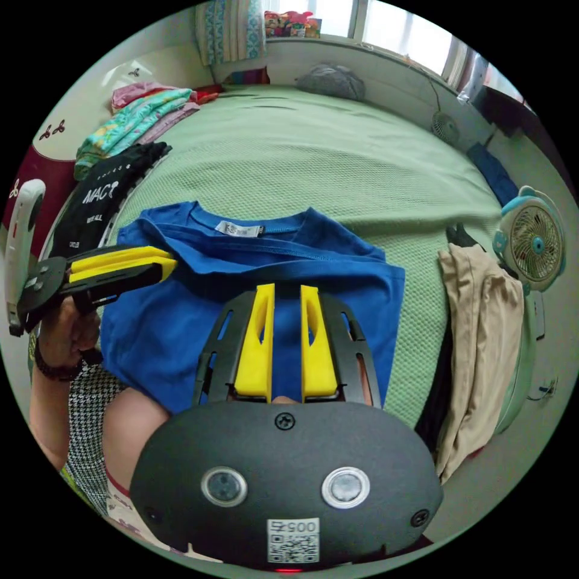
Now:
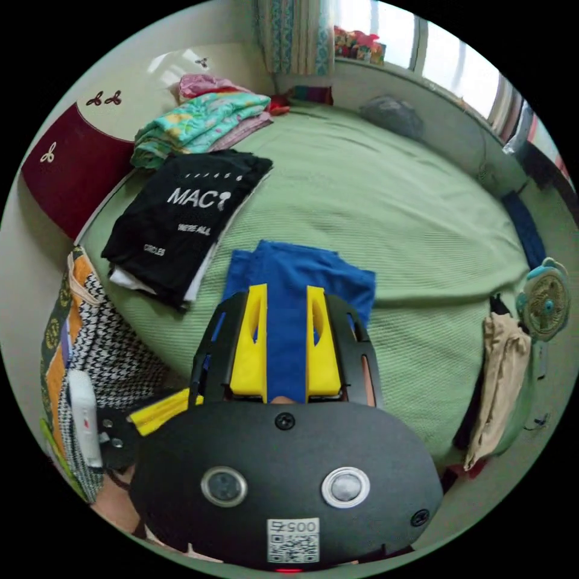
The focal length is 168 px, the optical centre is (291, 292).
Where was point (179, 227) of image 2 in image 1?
[87, 221]
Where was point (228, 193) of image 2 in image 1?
[116, 182]
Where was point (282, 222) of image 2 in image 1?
[158, 192]
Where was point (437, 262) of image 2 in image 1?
[346, 190]
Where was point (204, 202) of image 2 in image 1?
[102, 195]
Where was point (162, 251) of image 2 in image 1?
[78, 243]
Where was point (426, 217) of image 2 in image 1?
[335, 149]
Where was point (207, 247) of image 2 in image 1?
[102, 230]
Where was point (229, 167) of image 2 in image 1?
[124, 160]
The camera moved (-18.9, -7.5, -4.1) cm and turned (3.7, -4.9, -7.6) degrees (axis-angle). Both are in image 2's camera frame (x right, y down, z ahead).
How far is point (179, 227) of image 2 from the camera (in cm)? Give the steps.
Match in image 1: (87, 221)
Lens distortion: too large to triangulate
Depth by eye ~ 25.1 cm
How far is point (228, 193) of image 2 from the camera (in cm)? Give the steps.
Match in image 1: (116, 182)
Lens distortion: too large to triangulate
Depth by eye ~ 26.3 cm
